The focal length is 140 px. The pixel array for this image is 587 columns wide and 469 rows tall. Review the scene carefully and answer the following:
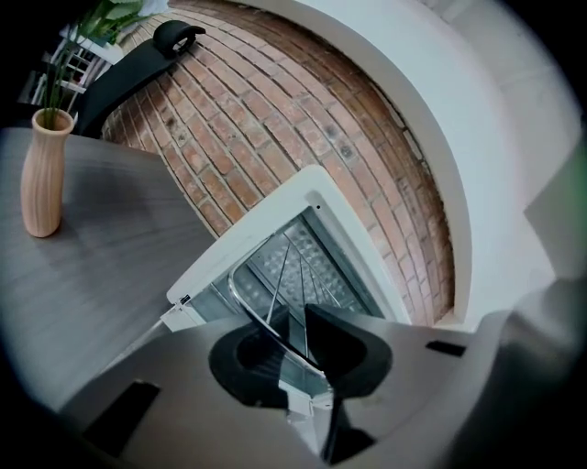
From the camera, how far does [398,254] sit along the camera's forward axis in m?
0.416

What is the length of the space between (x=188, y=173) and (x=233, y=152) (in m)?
0.155

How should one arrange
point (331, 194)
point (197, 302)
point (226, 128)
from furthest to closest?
point (226, 128) > point (197, 302) > point (331, 194)

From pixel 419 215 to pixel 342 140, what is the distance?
1.196 feet

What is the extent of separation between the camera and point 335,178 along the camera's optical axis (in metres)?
0.356

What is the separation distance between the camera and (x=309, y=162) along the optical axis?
344 millimetres

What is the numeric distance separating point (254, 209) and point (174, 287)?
5.84 inches

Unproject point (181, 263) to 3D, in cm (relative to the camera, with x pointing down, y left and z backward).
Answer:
(5.1, 22.0, -22.0)

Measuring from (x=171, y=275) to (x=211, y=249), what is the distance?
15.2 cm

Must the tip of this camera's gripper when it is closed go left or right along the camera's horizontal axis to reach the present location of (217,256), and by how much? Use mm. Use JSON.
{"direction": "left", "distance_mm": 86}

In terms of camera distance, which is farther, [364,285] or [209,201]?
[209,201]

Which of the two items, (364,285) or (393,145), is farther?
(393,145)

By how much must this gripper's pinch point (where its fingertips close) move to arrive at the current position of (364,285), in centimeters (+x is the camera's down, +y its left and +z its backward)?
(0.1, -6.9, -3.1)

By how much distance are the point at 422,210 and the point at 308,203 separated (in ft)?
1.677

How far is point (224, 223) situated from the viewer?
373mm

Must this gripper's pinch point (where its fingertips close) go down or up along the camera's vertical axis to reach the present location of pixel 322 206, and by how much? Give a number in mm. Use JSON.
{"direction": "up", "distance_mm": 80}

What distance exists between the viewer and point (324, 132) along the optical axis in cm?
32.5

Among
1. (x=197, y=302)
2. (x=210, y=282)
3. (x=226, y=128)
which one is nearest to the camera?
(x=210, y=282)

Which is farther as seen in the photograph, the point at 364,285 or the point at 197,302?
the point at 197,302

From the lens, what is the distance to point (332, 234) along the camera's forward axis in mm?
130

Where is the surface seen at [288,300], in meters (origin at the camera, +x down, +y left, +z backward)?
(0.201, 0.021, -0.409)

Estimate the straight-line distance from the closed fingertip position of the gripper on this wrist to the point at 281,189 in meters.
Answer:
0.096

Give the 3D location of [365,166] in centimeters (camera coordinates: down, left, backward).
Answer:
(-20.4, -20.2, -34.9)

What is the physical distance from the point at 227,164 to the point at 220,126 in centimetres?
12.2

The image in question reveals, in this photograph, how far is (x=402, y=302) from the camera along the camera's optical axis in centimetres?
13.4

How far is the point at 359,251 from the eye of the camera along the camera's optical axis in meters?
0.122

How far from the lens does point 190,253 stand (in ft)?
0.844
